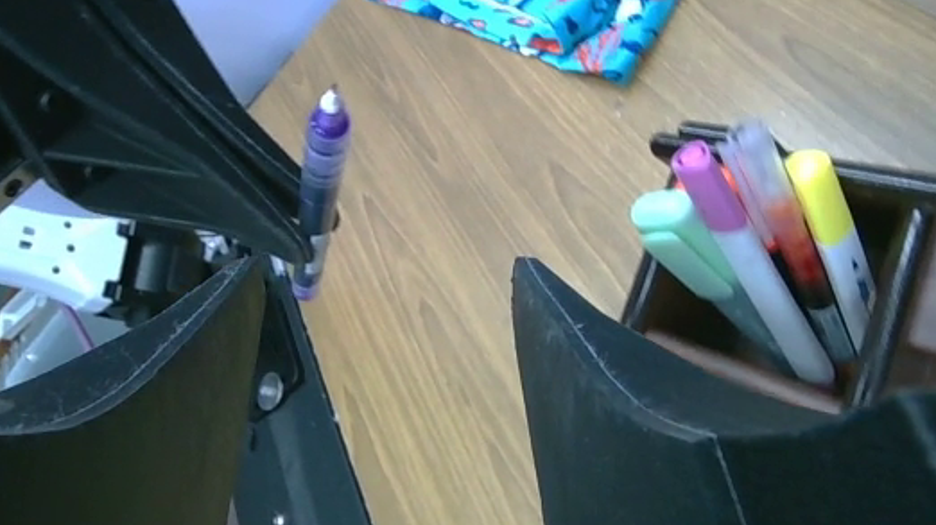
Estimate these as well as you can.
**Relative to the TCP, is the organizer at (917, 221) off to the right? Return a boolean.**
True

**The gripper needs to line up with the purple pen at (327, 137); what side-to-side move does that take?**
Left 1.2 cm.

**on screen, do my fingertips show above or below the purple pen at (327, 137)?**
Below.

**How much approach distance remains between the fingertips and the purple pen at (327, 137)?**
~2.2 cm.

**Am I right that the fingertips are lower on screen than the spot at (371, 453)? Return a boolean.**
False.

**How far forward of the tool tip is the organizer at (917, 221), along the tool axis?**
~3.9 cm.

